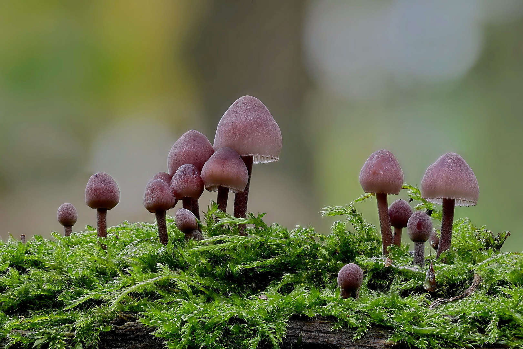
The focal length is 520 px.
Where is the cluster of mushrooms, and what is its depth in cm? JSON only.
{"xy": [195, 173], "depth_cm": 15.4}
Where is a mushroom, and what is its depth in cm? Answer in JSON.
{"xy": [248, 140], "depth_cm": 15.4}
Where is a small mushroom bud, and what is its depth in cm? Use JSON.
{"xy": [382, 185], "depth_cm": 14.7}
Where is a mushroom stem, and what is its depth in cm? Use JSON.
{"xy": [243, 195], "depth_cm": 16.2}
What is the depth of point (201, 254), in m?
0.142
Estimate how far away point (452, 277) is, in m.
0.140
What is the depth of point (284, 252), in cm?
14.2
